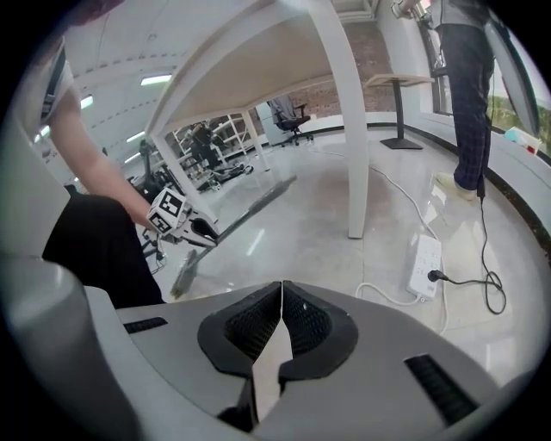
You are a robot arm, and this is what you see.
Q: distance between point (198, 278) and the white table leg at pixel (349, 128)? 0.78 m
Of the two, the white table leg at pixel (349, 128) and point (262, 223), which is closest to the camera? the white table leg at pixel (349, 128)
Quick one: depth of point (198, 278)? 0.53 m
